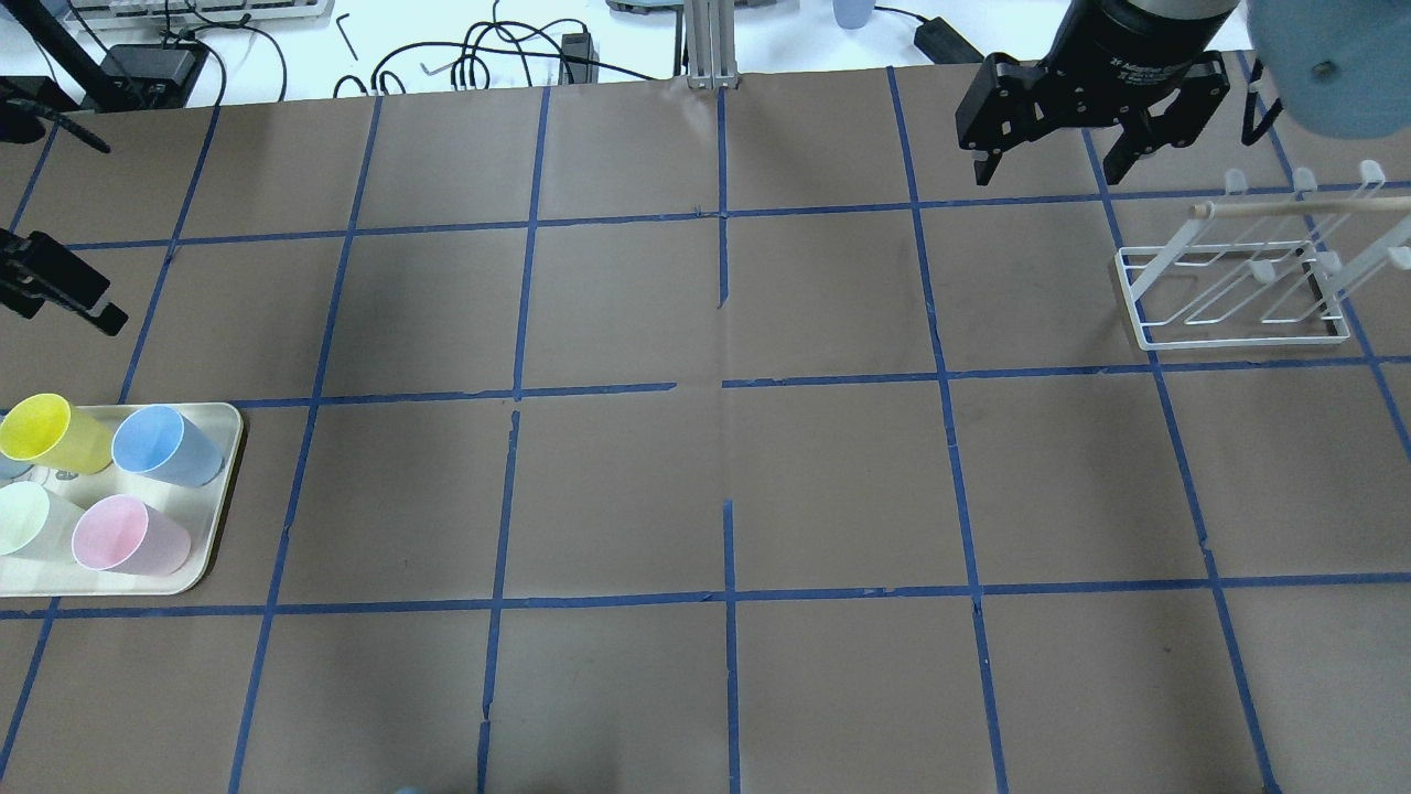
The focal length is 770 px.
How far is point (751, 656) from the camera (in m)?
0.763
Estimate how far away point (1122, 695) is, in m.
0.727
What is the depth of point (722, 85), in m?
1.052
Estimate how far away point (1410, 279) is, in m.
0.887
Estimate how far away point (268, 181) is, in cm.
104.7
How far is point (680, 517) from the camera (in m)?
0.824
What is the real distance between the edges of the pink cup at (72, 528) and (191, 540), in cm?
10.1
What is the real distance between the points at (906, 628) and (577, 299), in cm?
53.0
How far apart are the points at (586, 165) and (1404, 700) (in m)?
1.052
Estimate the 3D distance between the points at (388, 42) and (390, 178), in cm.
36.2
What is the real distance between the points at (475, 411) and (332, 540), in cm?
20.3
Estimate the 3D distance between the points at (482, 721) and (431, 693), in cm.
6.1
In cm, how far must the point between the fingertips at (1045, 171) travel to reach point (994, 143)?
7.1
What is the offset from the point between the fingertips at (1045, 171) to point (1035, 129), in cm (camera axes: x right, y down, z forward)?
-3.6, -0.6, -6.8
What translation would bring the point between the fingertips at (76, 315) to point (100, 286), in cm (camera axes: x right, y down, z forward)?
6.6, -1.6, -5.8
